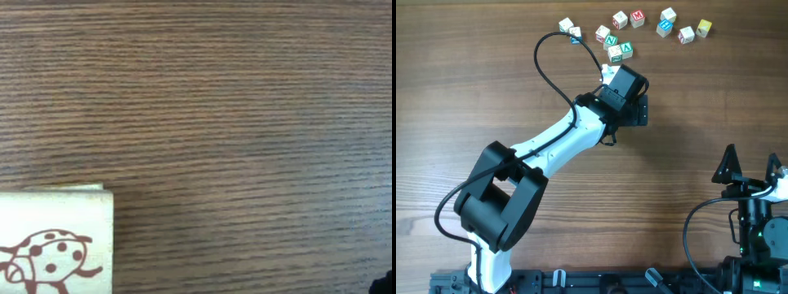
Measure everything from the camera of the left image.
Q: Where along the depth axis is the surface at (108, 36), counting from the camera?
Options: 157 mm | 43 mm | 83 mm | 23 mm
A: 157 mm
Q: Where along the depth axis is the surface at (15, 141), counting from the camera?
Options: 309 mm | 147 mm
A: 147 mm
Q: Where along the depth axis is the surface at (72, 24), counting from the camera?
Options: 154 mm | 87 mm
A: 154 mm
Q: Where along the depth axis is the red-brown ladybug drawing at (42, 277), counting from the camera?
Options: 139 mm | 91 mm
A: 91 mm
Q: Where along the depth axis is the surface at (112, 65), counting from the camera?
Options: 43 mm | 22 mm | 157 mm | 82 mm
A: 157 mm
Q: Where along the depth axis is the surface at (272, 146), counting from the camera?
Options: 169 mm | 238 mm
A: 169 mm
